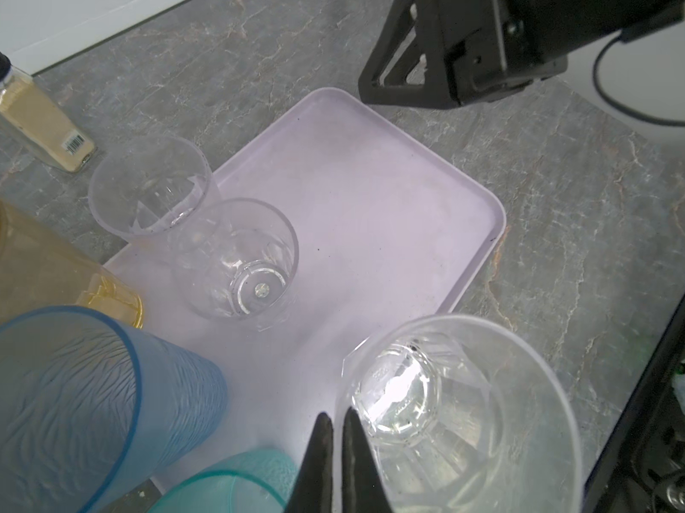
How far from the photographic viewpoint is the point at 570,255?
1.004ft

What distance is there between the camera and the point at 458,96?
141mm

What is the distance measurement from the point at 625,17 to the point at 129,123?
43.2cm

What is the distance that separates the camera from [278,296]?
0.27 m

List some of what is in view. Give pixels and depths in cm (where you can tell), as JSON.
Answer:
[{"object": "teal glass", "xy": [233, 484]}, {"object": "tray", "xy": [375, 200], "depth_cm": 31.5}, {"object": "blue glass", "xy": [64, 400]}, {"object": "corner glass", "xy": [148, 186]}, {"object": "clear glass", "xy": [455, 413]}, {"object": "amber glass", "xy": [19, 266]}]

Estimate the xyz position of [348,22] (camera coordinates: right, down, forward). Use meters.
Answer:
(0.008, -0.321, 0.428)

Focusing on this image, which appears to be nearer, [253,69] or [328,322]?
[328,322]

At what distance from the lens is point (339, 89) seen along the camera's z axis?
35.7 cm

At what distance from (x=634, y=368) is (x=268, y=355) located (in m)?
0.34

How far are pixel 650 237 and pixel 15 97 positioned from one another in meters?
0.63

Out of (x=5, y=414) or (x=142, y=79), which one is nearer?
(x=5, y=414)

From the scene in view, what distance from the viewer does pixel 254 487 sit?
4.91 inches

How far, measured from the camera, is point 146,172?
236 millimetres

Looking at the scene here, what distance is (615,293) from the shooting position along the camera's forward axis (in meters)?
0.29

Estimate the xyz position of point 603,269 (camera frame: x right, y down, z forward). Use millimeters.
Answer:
(270, 13, 302)

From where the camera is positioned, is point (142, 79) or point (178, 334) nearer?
point (178, 334)

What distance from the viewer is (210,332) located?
25.7cm

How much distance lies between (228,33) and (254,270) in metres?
0.34
